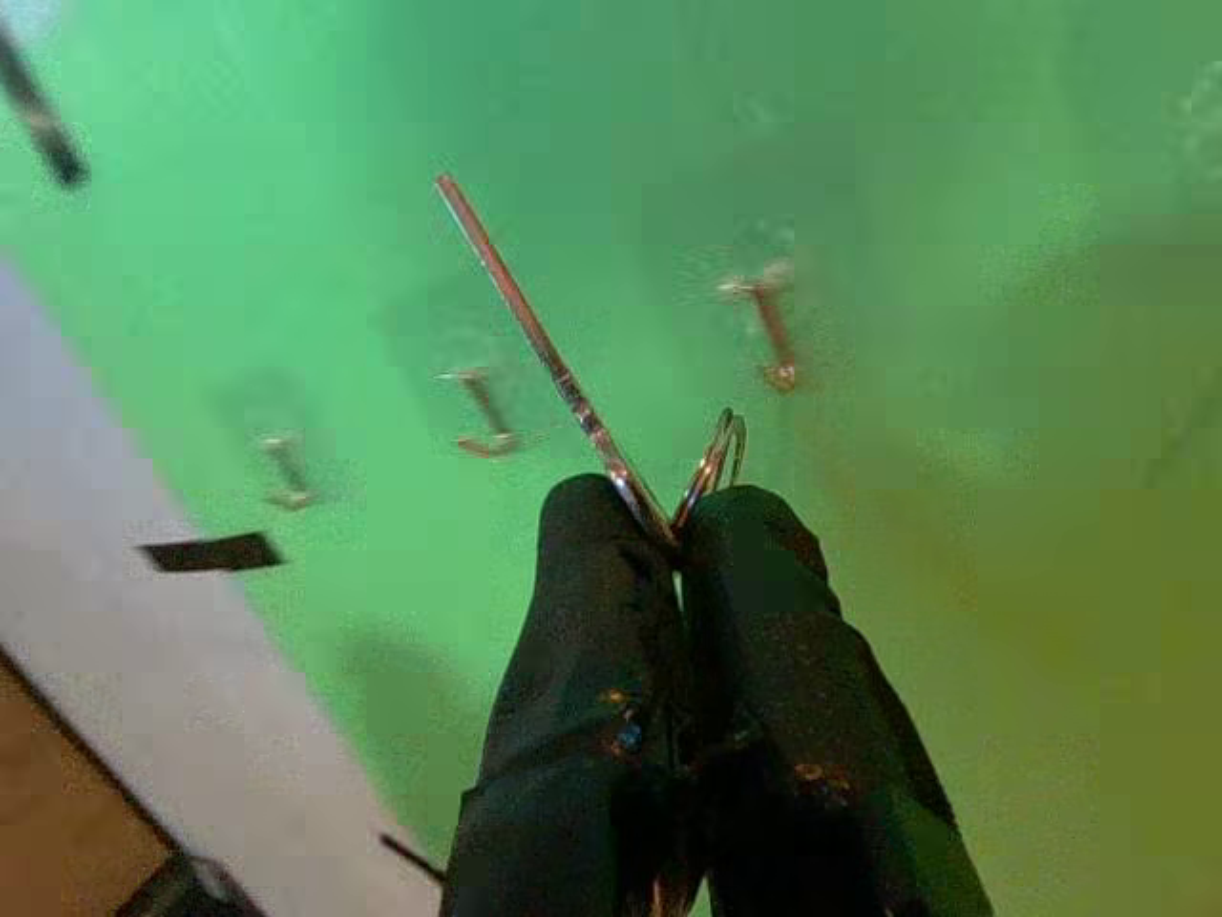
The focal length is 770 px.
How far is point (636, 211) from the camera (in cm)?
17.9
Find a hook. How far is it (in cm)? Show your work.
Pixel: (766, 291)
Opposite edges: (755, 280), (794, 386)
Apparent size = √((794 − 755)² + (386 − 280)²) = 113 px
Physical size ≈ 2.6 cm
Distance from the camera = focal length × physical size ÷ apparent size = 770 × 2.6 ÷ 113 = 17.7 cm
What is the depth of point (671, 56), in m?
0.160
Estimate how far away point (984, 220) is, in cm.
14.6
